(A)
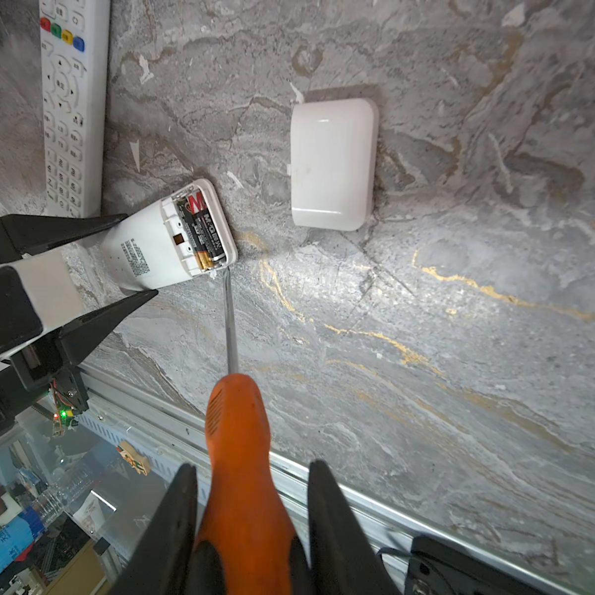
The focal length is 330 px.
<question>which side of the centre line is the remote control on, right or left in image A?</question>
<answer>Left.</answer>
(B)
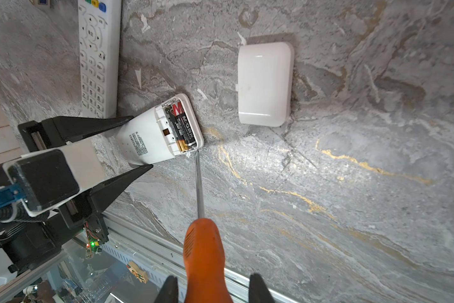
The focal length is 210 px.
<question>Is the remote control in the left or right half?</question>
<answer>Left.</answer>
